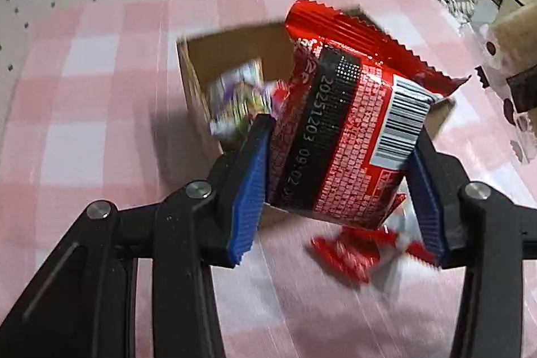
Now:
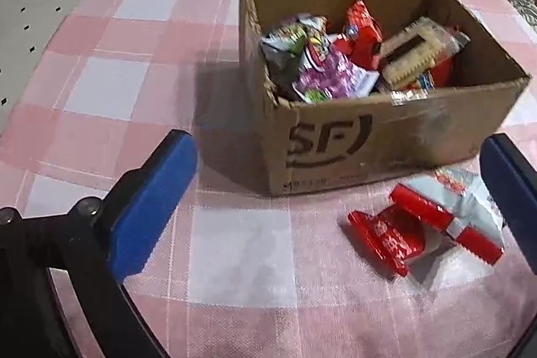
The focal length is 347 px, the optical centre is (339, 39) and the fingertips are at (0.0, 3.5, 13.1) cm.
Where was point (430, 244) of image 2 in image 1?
[384, 255]
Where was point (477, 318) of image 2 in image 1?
[436, 312]
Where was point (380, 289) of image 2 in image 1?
[349, 298]
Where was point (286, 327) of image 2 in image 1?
[277, 341]
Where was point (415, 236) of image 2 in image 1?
[370, 250]
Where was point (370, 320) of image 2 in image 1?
[345, 325]
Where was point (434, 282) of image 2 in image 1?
[394, 285]
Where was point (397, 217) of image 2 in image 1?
[353, 237]
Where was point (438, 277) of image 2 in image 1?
[397, 280]
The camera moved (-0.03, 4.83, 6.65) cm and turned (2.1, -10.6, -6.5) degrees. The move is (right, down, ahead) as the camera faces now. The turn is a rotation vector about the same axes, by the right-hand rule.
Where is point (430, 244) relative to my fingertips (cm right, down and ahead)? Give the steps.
In image 1: (384, 255)
Lens distortion: too large to triangulate
Depth by eye: about 26.8 cm
Right of the camera: about 8.3 cm
Down from the camera: about 18.7 cm
Offset = (right, down, depth) - fingertips = (8.3, 18.7, 26.8) - (0.0, 3.5, 13.1) = (8.3, 15.2, 13.7) cm
If I closed now, would that point be between the fingertips? no
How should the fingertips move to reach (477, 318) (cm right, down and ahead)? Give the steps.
In image 1: (436, 312)
Lens distortion: too large to triangulate
Depth by eye: about 20.5 cm
Right of the camera: about 11.8 cm
Down from the camera: about 23.7 cm
Offset = (right, down, depth) - fingertips = (11.8, 23.7, 20.5) - (0.0, 3.5, 13.1) = (11.8, 20.2, 7.4) cm
If I closed now, would that point be between the fingertips? no
